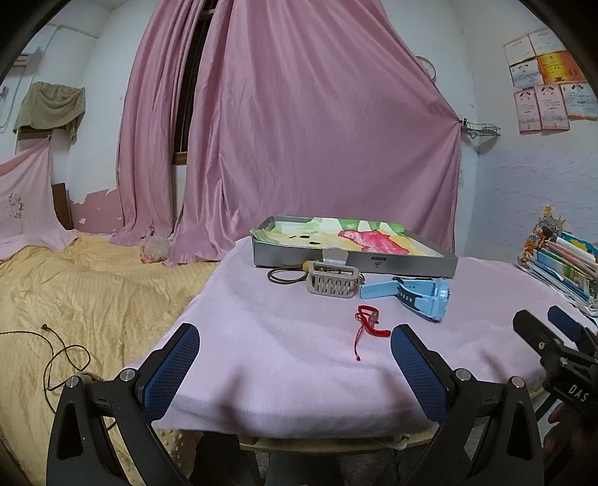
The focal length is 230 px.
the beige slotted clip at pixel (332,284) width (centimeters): 6.4
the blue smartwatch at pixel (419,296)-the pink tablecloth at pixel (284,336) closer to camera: pink tablecloth
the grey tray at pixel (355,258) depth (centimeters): 31.7
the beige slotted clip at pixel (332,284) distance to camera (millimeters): 258
